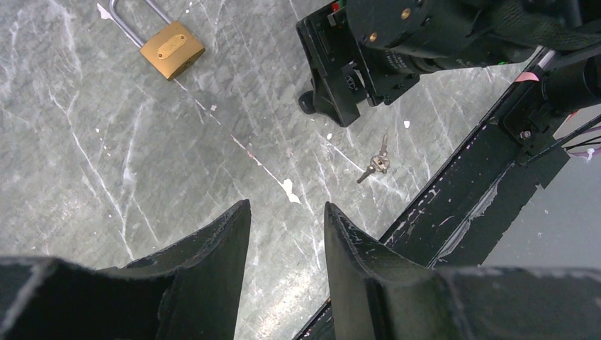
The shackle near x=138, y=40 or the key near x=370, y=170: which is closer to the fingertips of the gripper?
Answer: the key
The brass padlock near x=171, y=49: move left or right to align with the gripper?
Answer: right
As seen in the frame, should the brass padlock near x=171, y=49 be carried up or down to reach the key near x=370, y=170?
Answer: down
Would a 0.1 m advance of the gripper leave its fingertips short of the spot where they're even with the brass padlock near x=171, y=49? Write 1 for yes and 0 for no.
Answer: 1
